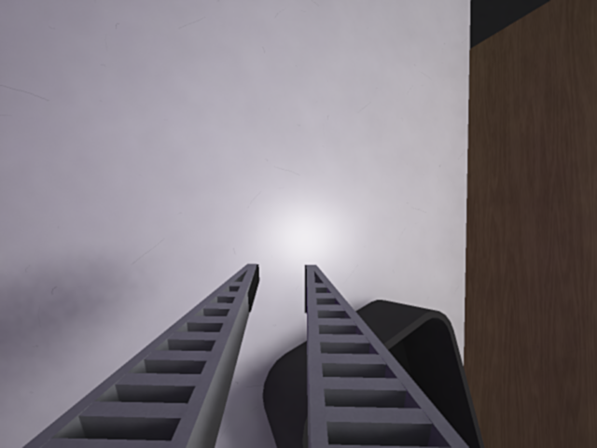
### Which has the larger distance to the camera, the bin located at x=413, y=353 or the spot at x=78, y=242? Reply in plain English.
The bin located at x=413, y=353 is deeper.

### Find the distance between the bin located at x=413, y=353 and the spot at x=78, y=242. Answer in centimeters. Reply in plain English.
roughly 33.5 cm

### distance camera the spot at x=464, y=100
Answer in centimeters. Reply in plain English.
44.5 cm or so.

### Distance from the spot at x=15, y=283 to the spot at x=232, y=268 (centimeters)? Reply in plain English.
About 13.6 cm.

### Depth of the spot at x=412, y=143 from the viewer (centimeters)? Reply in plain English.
The camera is 37.4 cm from the spot at x=412, y=143.

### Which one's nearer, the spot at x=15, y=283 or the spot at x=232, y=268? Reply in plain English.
the spot at x=15, y=283

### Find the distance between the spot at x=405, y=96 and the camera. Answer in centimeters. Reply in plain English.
The depth is 37.4 cm.

